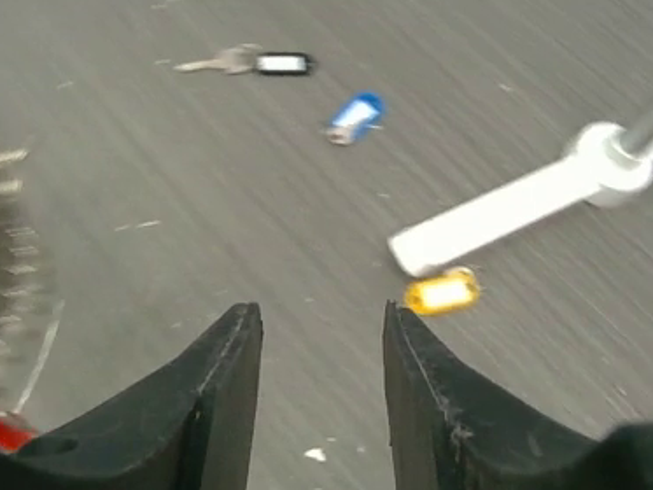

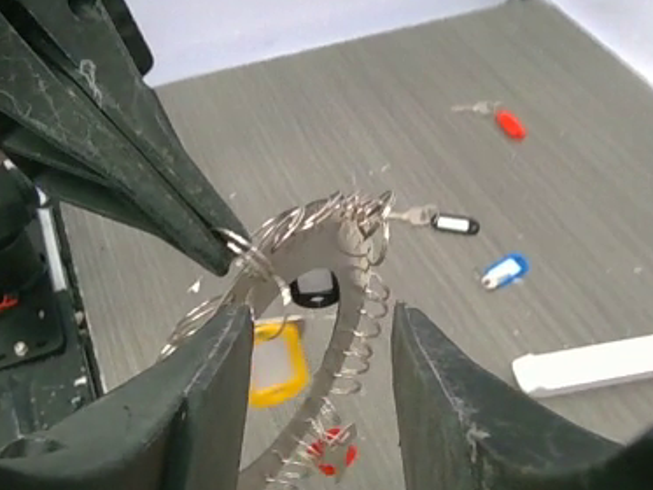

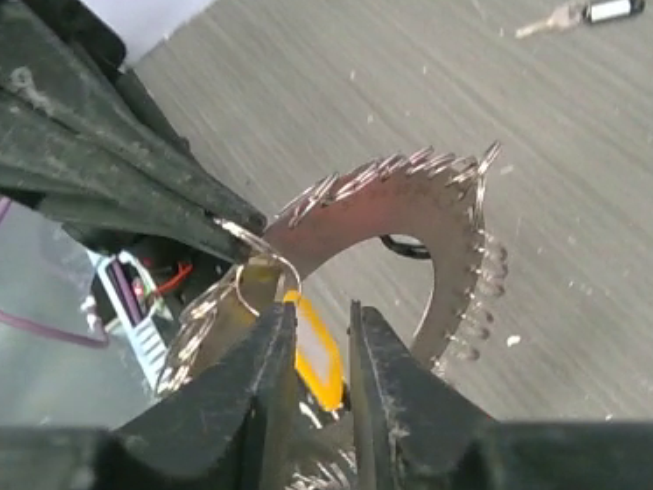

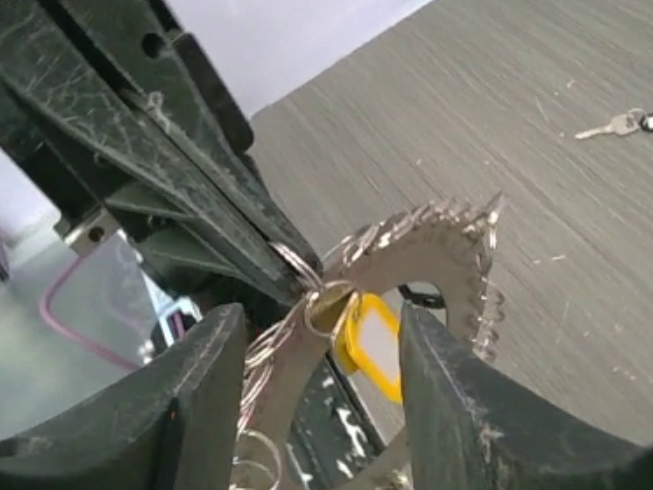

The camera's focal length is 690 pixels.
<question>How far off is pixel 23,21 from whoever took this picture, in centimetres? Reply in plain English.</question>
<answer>Looks like 18.5 centimeters.</answer>
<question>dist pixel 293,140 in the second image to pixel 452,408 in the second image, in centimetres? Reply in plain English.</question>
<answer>Around 70.0 centimeters.</answer>
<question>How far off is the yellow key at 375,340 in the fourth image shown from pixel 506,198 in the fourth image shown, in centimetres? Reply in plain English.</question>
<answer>Just about 43.9 centimeters.</answer>
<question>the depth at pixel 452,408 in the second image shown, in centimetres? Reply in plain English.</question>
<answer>8.8 centimeters.</answer>
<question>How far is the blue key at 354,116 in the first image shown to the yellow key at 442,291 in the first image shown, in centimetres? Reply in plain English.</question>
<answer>That's roughly 14.8 centimeters.</answer>
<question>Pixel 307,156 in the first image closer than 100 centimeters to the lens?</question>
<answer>Yes.</answer>
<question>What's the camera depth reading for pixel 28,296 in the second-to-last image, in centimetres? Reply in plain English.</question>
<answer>Maybe 67.6 centimeters.</answer>
